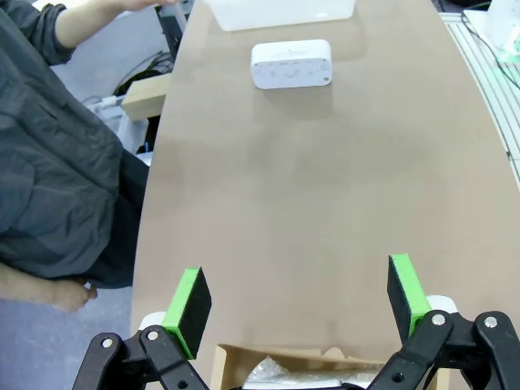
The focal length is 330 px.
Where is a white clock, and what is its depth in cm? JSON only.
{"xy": [291, 63], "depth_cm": 52.0}
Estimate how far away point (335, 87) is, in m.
0.568
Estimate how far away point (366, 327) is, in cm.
37.9
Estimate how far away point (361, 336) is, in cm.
37.4
